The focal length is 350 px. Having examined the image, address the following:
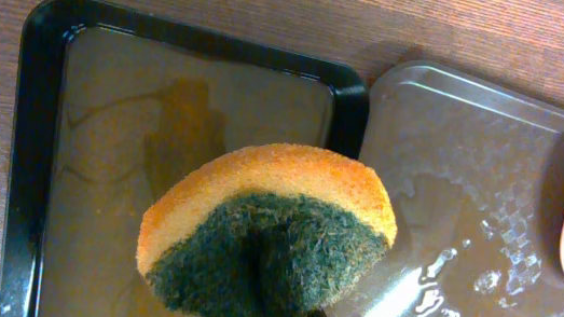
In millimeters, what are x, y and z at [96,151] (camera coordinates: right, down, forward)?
(-116, -4, 218)

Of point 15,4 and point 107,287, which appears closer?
point 15,4

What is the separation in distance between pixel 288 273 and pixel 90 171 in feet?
0.628

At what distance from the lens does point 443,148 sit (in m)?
0.285

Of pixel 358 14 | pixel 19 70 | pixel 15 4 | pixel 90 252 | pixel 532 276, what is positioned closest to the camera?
pixel 19 70

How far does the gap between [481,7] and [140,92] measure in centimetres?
26.4

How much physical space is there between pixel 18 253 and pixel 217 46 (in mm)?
167

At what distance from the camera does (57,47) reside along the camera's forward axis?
19.9cm

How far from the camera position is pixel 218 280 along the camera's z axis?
74 mm

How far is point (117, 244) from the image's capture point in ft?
0.754

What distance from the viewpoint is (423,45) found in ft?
0.881

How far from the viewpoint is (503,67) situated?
11.44 inches

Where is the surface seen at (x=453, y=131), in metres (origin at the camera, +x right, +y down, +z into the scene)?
(0.139, -0.022, 0.285)

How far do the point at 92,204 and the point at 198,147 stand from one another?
0.077m

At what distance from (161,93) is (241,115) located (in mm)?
53

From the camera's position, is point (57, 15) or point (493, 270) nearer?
point (57, 15)

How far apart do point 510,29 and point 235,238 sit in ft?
1.030

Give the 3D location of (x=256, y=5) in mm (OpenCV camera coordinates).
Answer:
(-17, -101, 233)

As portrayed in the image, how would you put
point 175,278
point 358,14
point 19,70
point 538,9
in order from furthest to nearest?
point 538,9 → point 358,14 → point 19,70 → point 175,278

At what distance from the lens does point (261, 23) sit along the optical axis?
0.236m

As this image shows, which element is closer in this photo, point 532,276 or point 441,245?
point 441,245

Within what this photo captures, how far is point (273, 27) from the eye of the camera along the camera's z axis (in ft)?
0.781

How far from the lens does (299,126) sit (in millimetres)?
249
